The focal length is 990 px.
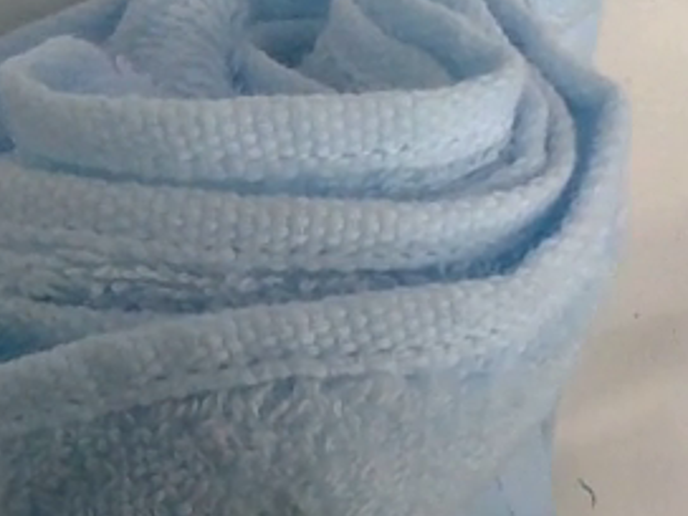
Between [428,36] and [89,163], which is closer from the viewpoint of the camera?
[89,163]

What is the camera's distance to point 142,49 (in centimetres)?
11.1

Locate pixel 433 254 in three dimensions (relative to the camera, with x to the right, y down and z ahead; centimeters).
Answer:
(0.8, 0.0, 9.2)

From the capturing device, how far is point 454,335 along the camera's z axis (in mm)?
90

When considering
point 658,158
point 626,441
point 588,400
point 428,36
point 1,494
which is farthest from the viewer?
point 626,441

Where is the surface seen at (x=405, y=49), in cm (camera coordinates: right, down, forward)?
(0.6, -2.2, 11.0)

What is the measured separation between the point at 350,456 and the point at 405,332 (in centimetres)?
1.2

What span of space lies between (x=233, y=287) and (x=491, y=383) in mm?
27

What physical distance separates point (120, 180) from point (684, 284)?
216 mm

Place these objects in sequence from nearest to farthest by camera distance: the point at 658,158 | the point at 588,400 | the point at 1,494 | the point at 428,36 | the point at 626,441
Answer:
the point at 1,494 → the point at 428,36 → the point at 658,158 → the point at 588,400 → the point at 626,441

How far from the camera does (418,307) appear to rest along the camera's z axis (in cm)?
8.8

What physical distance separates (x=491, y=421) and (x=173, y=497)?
0.03 m

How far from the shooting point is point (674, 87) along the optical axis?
0.22m

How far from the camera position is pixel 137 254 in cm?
8.5

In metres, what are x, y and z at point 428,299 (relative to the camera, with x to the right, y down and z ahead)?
(0.007, 0.004, 0.089)

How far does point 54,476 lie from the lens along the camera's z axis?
0.08 m

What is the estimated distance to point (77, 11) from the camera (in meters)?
0.12

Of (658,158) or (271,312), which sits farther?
(658,158)

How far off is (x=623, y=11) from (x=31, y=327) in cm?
14.6

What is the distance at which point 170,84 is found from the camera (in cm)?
10.8

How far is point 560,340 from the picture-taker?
0.10 m

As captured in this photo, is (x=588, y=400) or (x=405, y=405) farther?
(x=588, y=400)
